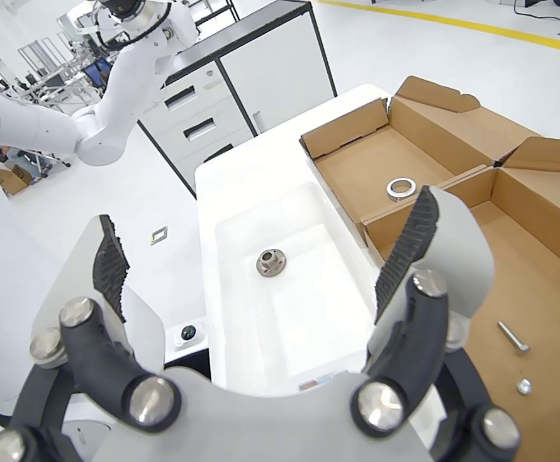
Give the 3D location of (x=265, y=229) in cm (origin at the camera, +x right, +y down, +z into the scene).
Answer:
(-3.7, -0.4, 61.5)

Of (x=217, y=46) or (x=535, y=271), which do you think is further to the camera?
(x=217, y=46)

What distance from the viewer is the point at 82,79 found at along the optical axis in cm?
432.4

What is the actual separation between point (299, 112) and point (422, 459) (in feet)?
4.02

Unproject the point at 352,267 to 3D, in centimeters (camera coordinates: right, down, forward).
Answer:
(11.0, 5.8, 49.5)

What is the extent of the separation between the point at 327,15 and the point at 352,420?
15.455 ft

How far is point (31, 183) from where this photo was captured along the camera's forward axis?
377.4cm

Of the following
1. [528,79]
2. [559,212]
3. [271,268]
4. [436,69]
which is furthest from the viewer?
[436,69]

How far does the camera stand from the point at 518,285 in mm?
389

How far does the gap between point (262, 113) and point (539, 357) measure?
3.479 feet

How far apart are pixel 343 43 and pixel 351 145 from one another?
2.85m

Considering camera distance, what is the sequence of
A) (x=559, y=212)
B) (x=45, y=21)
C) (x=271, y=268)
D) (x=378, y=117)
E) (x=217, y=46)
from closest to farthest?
(x=559, y=212), (x=271, y=268), (x=378, y=117), (x=217, y=46), (x=45, y=21)

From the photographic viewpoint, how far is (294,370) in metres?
0.43

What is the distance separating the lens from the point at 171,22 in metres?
0.44

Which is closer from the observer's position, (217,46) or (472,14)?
(217,46)

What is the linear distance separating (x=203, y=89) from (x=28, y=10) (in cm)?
650.7

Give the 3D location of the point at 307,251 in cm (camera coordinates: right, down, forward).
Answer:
(4.3, 3.6, 55.0)

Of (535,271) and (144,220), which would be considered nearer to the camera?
(535,271)

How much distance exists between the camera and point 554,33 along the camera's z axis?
1.74m

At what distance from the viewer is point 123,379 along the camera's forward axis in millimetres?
63

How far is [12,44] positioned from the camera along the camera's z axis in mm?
4894

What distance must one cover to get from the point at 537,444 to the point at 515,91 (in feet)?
6.36

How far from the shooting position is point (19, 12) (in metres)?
4.62
